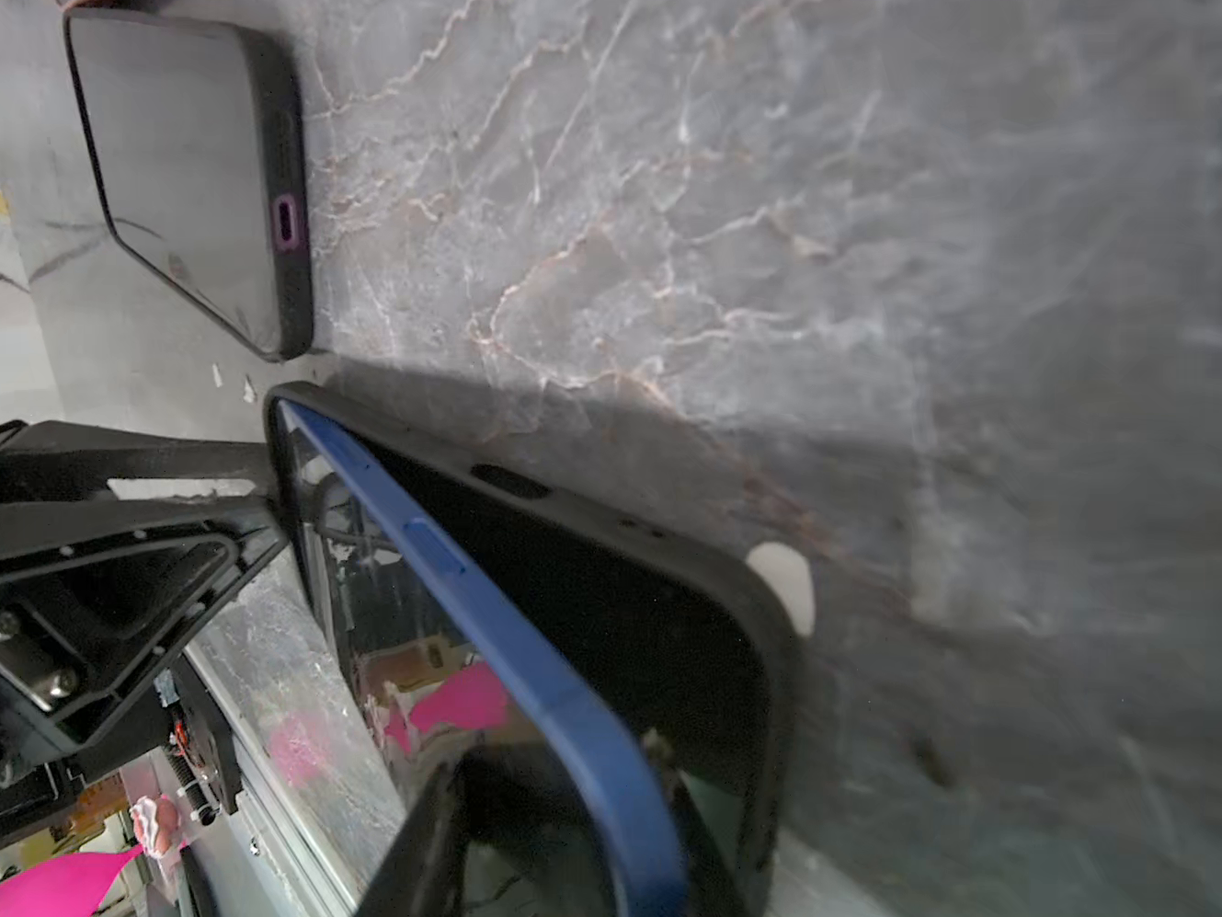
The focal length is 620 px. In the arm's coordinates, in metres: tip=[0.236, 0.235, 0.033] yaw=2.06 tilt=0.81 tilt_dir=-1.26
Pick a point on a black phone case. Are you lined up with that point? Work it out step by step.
Black phone case: at (580, 523)
Going straight down, the gripper lands at: (642, 715)
Error right in the image: about -0.007 m
Error up in the image: about 0.036 m
Image right, in the arm's axes = (cos(yaw), sin(yaw)) = (cos(2.06), sin(2.06)) = (-0.470, 0.883)
Image up, in the arm's axes = (-sin(yaw), cos(yaw)) = (-0.883, -0.470)
Move = error right * image right + error up * image up = -0.007 * (-0.470, 0.883) + 0.036 * (-0.883, -0.470) = (-0.028, -0.023) m
Goal = tip + move = (0.236, 0.235) + (-0.028, -0.023) = (0.208, 0.212) m
Length of the move = sqrt((-0.028)^2 + (-0.023)^2) = 0.036 m
Lined up (within 0.02 m)? 0.036 >= 0.02, so no
